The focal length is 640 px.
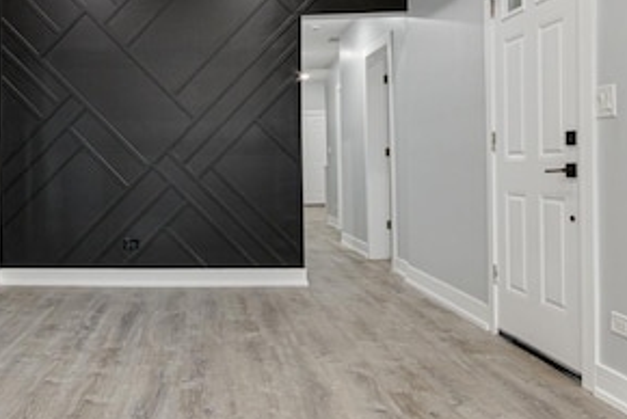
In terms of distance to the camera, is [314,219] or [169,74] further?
[314,219]

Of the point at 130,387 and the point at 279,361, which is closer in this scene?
the point at 130,387

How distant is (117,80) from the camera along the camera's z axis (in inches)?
194

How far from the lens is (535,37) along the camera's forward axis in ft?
11.4

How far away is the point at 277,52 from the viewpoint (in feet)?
16.9

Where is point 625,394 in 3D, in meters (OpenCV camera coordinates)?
(1.19, 0.72, 2.89)

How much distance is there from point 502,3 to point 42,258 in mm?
3758

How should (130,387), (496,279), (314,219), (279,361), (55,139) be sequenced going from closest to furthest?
(130,387), (279,361), (496,279), (55,139), (314,219)

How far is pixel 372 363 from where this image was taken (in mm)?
3359

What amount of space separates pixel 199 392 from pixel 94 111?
2913 millimetres

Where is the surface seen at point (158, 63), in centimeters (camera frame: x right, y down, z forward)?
(-125, -117, 498)

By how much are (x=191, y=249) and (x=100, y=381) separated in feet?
7.59

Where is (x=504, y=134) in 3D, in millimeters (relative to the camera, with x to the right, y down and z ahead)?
(1030, -429, 3855)

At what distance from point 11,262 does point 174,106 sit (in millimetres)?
1825

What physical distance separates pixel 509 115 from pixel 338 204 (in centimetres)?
522

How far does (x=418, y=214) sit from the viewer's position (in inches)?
210

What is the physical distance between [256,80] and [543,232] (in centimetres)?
256

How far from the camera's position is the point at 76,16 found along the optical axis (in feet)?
15.8

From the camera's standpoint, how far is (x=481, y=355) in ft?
11.8

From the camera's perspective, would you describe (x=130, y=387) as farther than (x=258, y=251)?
No

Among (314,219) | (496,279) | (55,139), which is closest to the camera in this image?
(496,279)

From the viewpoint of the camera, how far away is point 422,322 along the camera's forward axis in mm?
4275

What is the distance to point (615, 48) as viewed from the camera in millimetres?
2870
